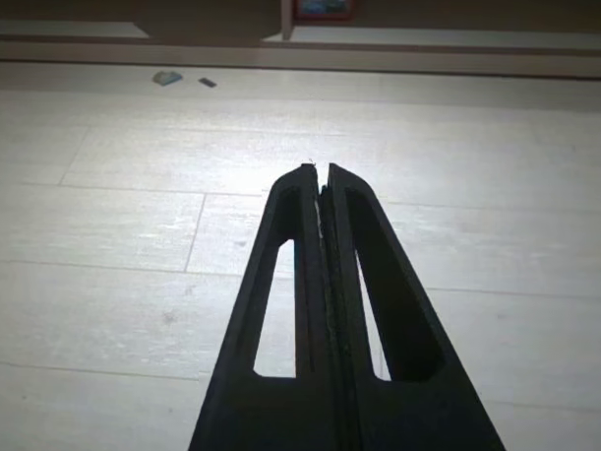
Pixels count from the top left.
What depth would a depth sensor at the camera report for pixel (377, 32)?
Roughly 1.5 metres.

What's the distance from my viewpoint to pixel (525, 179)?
Roughly 1.2 metres.

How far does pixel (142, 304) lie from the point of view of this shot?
Roughly 1.0 metres.

